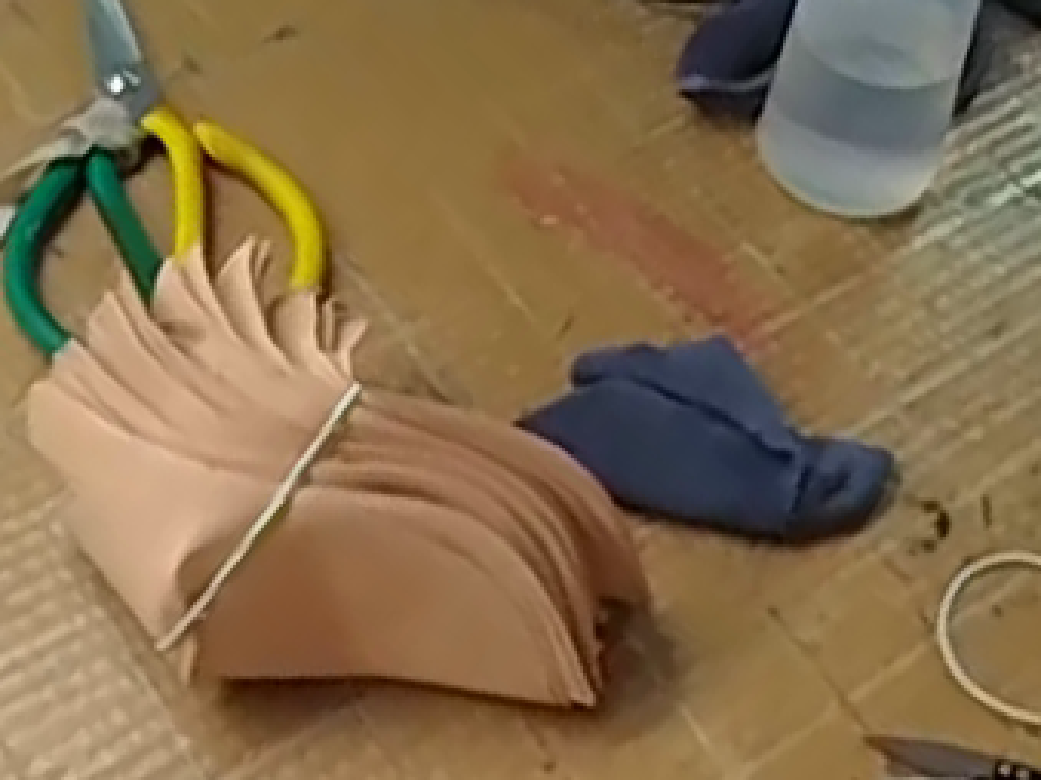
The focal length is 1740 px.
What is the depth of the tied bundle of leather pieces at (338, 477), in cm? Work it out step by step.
Opposite edges: (74, 339), (594, 705)
True size ≈ 17.3 cm
Size in the image = √((594 − 74)² + (705 − 339)²) = 636 px
Distance = focal length × true size ÷ size in the image = 1740 × 17.3 ÷ 636 = 47.3 cm
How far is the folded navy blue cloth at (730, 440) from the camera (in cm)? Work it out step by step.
Opposite edges: (582, 353), (841, 536)
True size ≈ 9.9 cm
Size in the image = √((841 − 582)² + (536 − 353)²) = 317 px
Distance = focal length × true size ÷ size in the image = 1740 × 9.9 ÷ 317 = 54.3 cm
